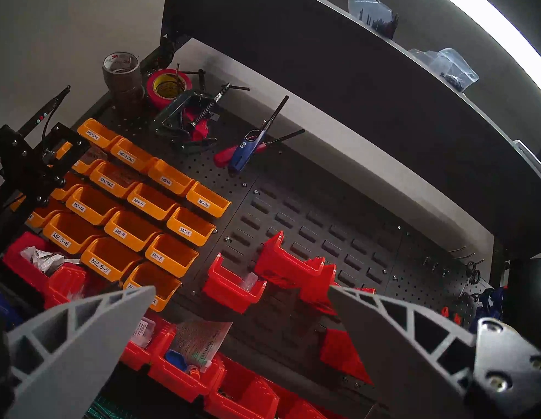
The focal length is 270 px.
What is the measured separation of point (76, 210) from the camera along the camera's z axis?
485 millimetres

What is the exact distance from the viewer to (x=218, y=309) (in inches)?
23.00

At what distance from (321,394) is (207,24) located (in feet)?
3.490

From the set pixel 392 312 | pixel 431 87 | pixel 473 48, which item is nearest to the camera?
pixel 392 312

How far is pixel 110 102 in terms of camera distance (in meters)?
0.673

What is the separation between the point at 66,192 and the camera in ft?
1.620

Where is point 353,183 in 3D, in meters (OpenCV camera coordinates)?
(0.298, -0.092, 0.961)

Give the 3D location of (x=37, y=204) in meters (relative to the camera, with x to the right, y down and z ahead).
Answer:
(-0.430, -0.012, 0.414)

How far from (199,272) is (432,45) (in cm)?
142.7

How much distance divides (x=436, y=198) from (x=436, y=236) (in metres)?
0.164

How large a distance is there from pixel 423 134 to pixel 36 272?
969mm

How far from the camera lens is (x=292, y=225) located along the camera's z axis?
70.8 centimetres

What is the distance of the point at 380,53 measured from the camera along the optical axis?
2.049 feet

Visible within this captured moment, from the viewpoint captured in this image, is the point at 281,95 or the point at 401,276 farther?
the point at 281,95

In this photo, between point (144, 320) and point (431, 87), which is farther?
point (431, 87)

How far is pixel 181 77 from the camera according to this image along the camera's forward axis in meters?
0.641

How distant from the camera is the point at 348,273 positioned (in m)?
0.709

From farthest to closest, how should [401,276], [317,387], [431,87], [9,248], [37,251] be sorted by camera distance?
[401,276]
[431,87]
[317,387]
[37,251]
[9,248]

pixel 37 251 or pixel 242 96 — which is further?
pixel 242 96

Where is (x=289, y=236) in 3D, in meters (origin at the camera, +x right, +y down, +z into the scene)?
(0.053, 0.071, 0.695)

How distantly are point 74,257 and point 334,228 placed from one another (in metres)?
0.632

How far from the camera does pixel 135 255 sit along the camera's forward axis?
20.74 inches

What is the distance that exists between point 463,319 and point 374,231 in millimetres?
413
